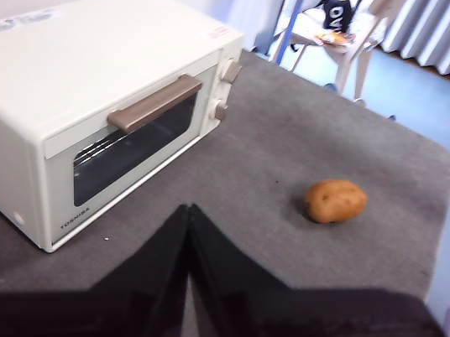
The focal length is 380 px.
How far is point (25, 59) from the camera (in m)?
0.408
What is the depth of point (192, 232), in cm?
10.8
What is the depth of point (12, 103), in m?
0.352
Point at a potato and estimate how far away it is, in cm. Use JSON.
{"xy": [333, 199], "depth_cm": 55.0}
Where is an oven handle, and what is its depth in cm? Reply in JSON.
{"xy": [129, 118], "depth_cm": 38.5}
